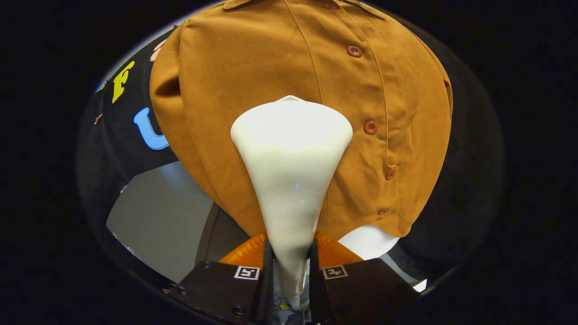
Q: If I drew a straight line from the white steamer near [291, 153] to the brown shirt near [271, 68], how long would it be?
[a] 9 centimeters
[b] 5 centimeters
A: [a]
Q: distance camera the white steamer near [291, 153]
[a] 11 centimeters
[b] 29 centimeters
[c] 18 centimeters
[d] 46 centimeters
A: [a]
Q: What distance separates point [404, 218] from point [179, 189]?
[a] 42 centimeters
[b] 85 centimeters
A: [a]
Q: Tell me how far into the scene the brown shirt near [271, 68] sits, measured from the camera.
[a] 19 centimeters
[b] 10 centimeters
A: [b]
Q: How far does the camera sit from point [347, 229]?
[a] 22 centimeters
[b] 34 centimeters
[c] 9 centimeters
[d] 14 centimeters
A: [a]
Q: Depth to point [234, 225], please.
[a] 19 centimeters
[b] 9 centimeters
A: [a]
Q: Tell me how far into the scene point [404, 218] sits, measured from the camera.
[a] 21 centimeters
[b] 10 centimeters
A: [a]
